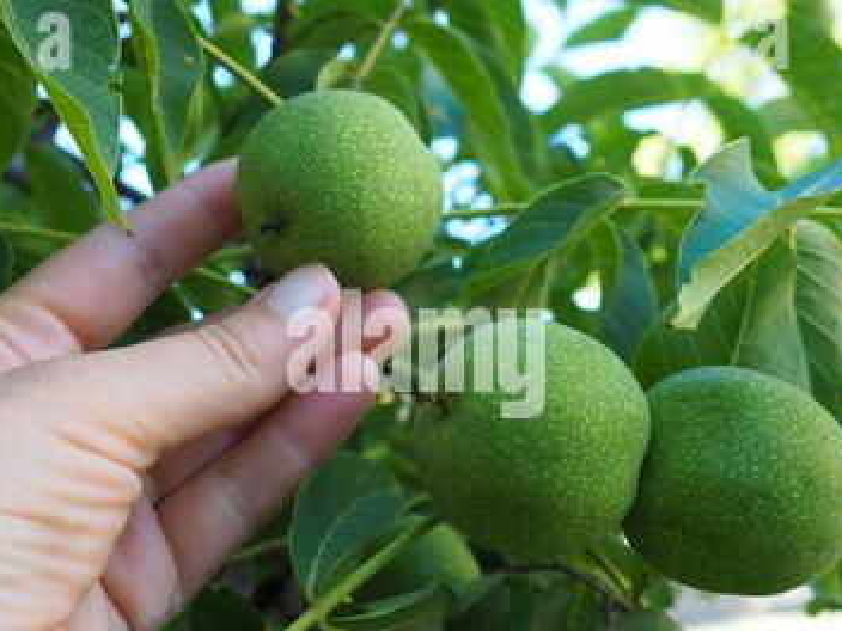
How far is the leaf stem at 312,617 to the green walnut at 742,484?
8.7 cm
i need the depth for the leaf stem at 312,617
34.2 cm
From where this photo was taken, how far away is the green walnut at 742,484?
34.2 cm
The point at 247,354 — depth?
35.1 cm
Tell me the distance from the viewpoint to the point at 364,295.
37.4 cm
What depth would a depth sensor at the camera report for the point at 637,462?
34.8 cm
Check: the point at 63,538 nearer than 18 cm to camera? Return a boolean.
False
